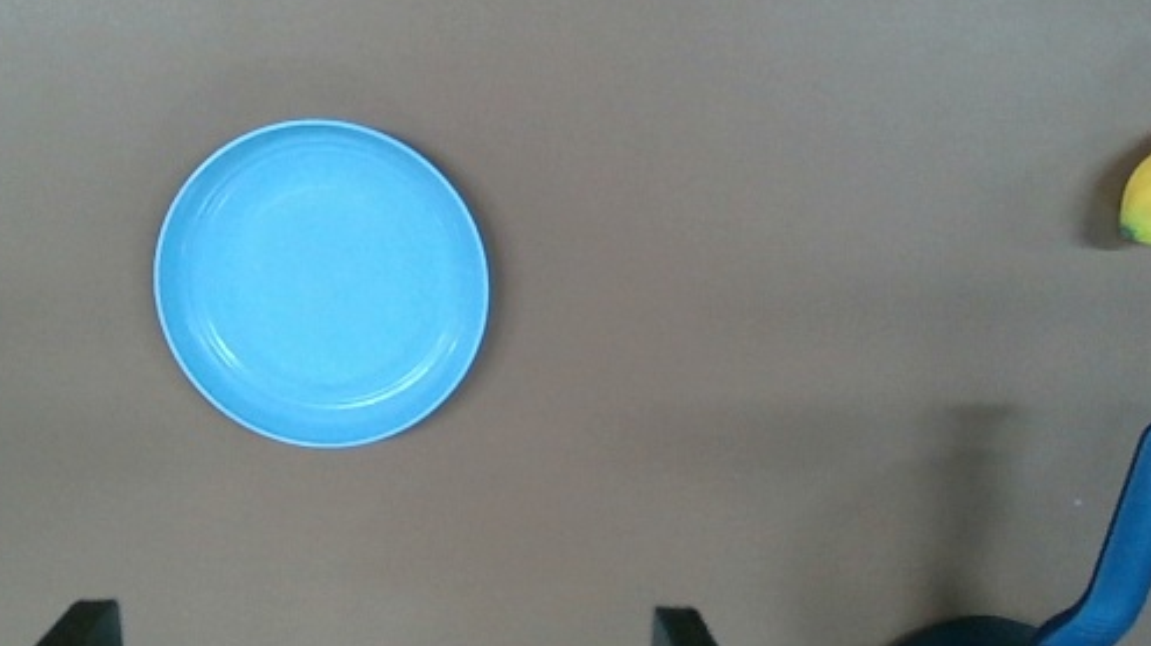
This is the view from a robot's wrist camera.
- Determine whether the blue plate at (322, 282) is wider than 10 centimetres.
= yep
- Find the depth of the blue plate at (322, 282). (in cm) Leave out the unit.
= 55.1
